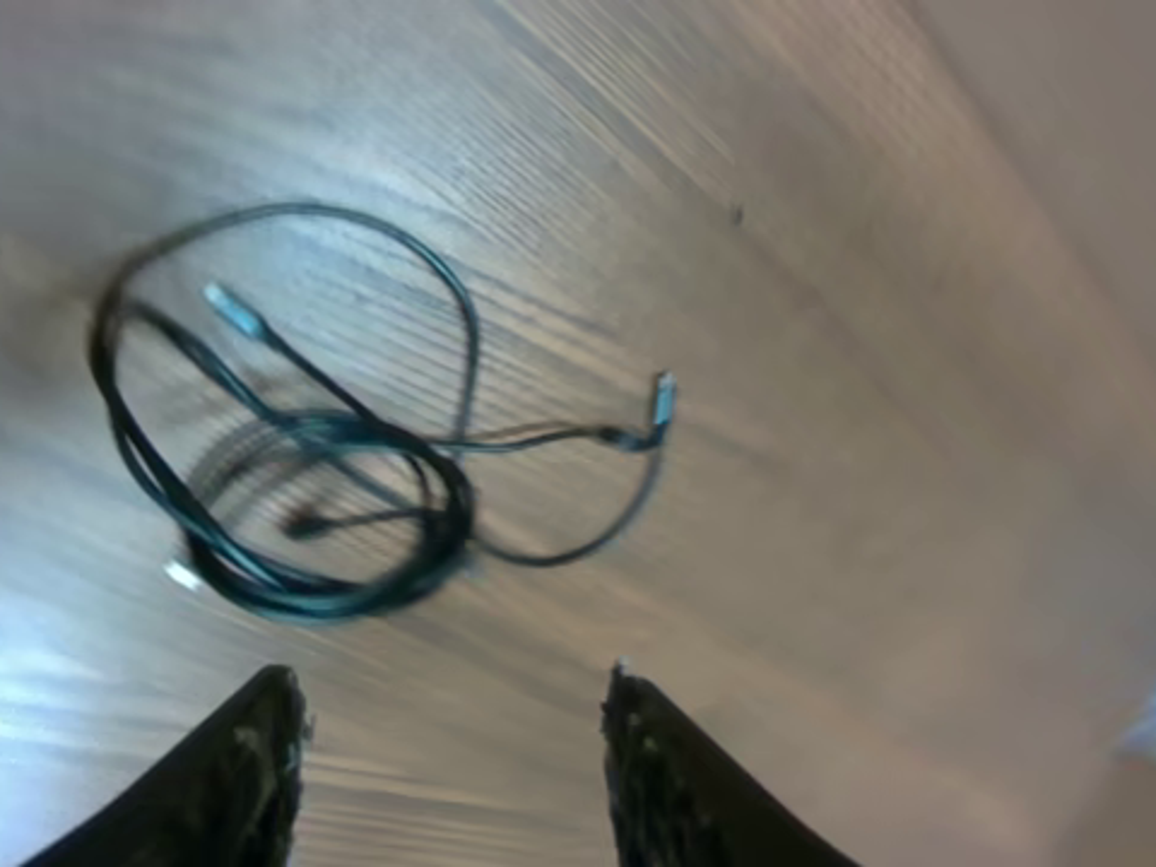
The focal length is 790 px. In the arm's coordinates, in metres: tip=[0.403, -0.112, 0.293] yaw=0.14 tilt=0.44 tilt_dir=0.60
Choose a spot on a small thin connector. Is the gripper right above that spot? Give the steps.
Small thin connector: at (227, 302)
Going straight down, the gripper lands at: (215, 347)
Gap right in the image ≈ 0.007 m
Gap up in the image ≈ 0.020 m
Image right, in the arm's axes = (cos(yaw), sin(yaw)) = (cos(0.14), sin(0.14)) = (0.990, 0.140)
Image up, in the arm's axes = (-sin(yaw), cos(yaw)) = (-0.140, 0.990)
Move = gap right × image right + gap up × image up = 0.007 × (0.990, 0.140) + 0.020 × (-0.140, 0.990) = (0.004, 0.021) m
Target = tip + move = (0.403, -0.112) + (0.004, 0.021) = (0.407, -0.091) m
Length of the move = √(0.004² + 0.021²) = 0.021 m
Lined up (within 0.02 m)? 0.021 ≥ 0.02, so no
